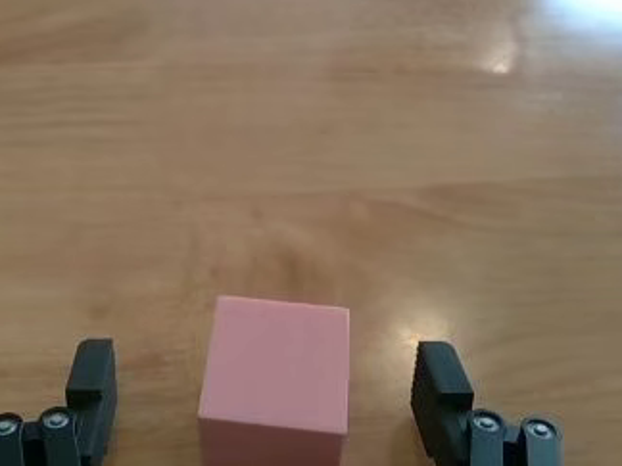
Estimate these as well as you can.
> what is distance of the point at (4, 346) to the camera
approx. 19.2cm
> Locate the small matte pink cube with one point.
(277, 390)
